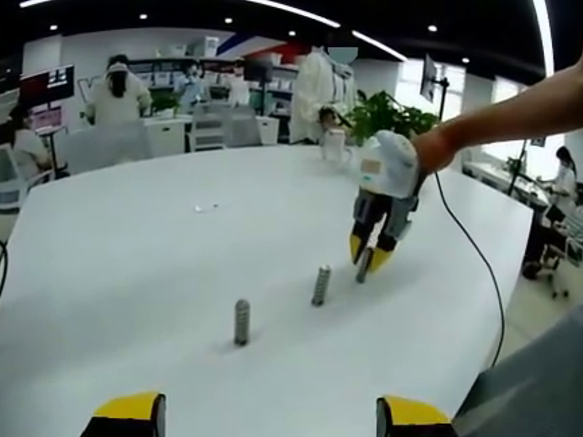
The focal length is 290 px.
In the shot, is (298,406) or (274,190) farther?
(274,190)

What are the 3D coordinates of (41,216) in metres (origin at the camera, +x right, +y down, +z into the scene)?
(-0.633, -0.041, 0.524)

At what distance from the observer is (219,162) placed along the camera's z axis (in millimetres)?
1028

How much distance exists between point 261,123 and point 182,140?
3.262ft

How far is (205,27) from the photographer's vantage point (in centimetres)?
477.9

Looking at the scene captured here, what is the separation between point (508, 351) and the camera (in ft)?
4.30

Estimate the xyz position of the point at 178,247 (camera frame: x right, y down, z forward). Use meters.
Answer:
(-0.190, 0.045, 0.455)

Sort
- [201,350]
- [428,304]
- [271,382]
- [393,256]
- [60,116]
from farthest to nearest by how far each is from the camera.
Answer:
[60,116] → [393,256] → [428,304] → [201,350] → [271,382]

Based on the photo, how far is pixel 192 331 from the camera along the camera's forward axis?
293 millimetres

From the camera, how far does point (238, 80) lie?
176.53 inches

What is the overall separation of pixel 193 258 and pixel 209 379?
0.23 meters

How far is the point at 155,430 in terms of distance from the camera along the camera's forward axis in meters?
0.06

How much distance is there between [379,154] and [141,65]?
576.7cm

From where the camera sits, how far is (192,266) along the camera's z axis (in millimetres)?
408

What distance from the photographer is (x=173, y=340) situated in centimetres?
27.4

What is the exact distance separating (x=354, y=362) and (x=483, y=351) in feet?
0.68

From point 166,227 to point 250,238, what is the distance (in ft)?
0.55

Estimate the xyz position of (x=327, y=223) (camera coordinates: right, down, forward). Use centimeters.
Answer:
(7.7, 0.9, 61.2)

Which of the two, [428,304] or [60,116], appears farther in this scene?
[60,116]

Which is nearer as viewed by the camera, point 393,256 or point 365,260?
point 365,260

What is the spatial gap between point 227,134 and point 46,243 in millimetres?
2416

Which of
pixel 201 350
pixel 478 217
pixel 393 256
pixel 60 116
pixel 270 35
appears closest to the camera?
pixel 201 350

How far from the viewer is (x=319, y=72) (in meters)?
1.56
